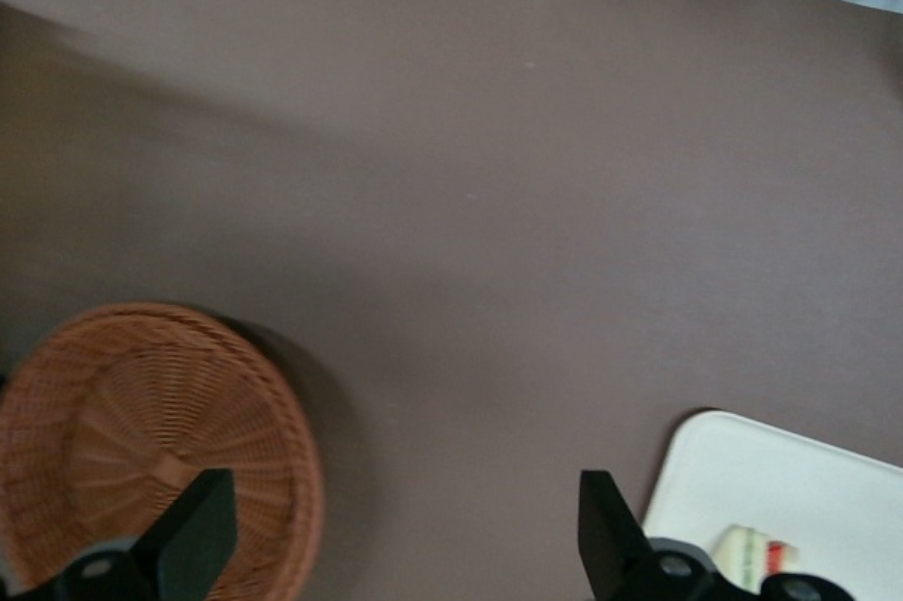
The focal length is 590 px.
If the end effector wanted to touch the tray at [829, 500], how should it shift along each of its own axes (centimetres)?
Go 29.6 centimetres right, 15.1 centimetres down and 25.2 centimetres forward.

